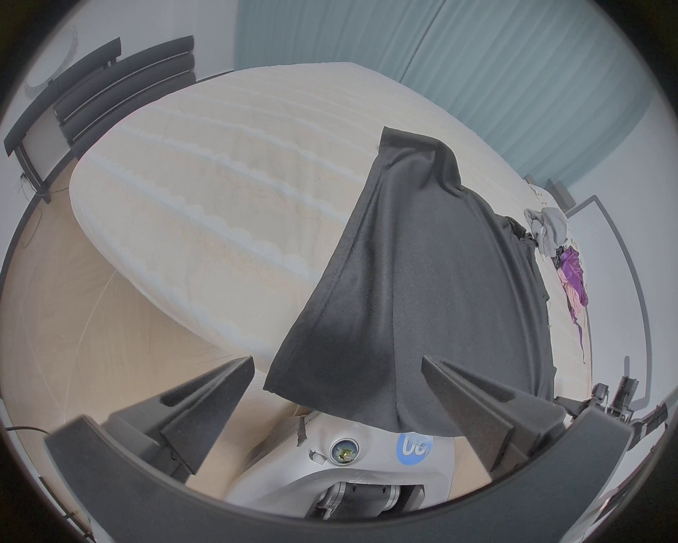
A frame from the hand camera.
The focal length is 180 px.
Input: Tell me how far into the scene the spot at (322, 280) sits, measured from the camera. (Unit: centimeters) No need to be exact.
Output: 16 cm
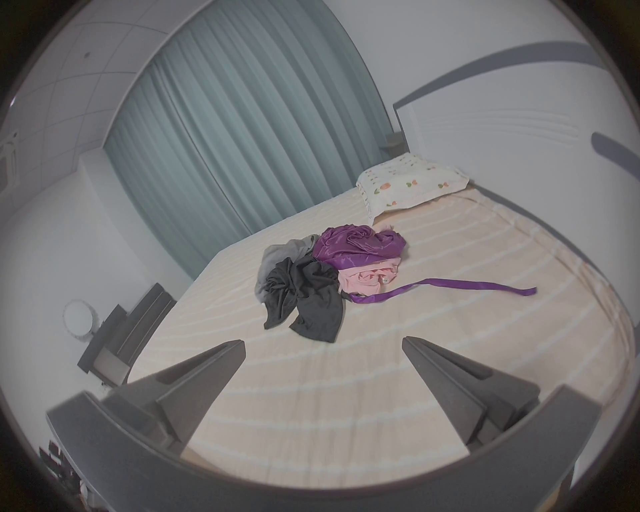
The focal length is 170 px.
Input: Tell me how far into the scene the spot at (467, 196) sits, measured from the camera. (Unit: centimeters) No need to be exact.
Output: 50 cm
